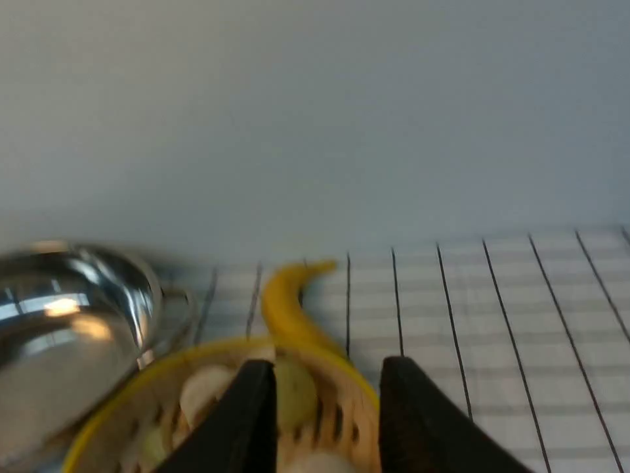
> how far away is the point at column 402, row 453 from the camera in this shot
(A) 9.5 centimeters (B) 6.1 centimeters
(A) 9.5 centimeters
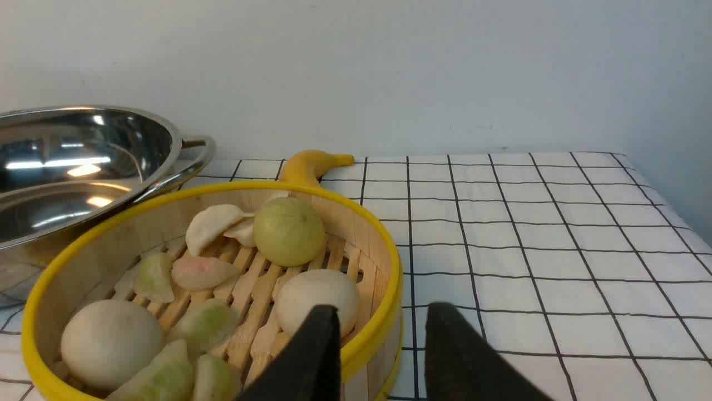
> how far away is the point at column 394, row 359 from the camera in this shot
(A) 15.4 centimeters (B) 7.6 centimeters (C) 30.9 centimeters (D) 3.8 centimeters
(C) 30.9 centimeters
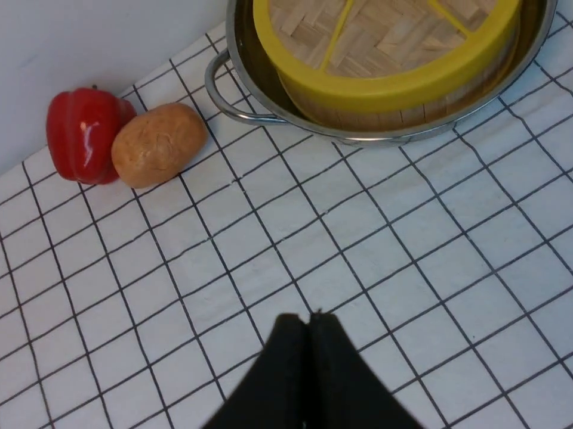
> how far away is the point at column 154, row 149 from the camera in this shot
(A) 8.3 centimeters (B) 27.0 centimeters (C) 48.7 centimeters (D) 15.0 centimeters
(C) 48.7 centimeters
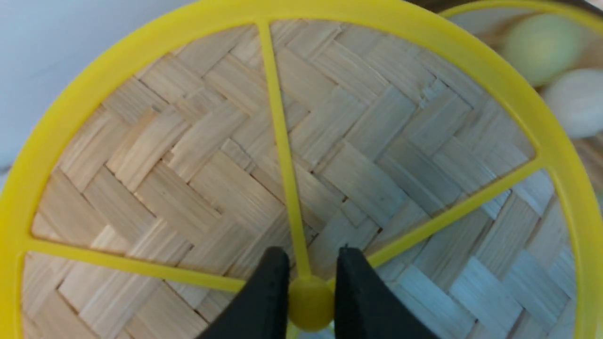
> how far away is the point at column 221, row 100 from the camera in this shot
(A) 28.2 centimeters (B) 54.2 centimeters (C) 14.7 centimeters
(C) 14.7 centimeters
